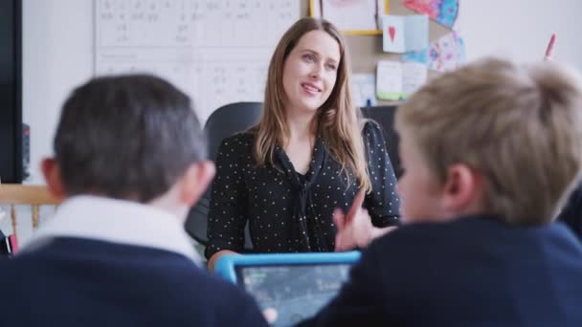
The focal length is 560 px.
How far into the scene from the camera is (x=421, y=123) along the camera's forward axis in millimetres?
582

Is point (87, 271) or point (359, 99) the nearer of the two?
point (87, 271)

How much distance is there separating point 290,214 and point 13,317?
892 mm

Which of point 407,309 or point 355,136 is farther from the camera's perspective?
point 355,136

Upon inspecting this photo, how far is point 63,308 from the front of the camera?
528mm

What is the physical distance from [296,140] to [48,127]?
4.44 feet

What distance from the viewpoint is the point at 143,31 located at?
237 cm

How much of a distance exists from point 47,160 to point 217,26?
1.82 meters

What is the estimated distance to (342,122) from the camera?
1461 mm

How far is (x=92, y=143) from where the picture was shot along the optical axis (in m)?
0.59

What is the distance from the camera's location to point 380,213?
4.76ft

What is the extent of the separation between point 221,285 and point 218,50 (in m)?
1.89

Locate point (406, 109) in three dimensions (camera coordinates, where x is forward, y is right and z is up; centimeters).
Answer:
(61, 13, 6)

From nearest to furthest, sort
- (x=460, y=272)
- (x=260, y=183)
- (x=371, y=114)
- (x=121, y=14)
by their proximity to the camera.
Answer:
(x=460, y=272)
(x=260, y=183)
(x=371, y=114)
(x=121, y=14)

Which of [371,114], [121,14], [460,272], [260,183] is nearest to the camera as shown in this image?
[460,272]

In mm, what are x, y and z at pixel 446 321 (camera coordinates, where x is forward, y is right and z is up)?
(505, 140, -143)

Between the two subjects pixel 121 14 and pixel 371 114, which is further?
pixel 121 14

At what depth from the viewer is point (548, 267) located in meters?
0.51

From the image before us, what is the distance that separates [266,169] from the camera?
4.63ft

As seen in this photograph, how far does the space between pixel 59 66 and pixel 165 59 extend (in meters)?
0.44

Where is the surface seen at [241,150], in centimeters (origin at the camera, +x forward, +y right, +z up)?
(146, -13, 3)

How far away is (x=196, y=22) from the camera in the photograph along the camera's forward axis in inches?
93.0

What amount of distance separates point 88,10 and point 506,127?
86.8 inches
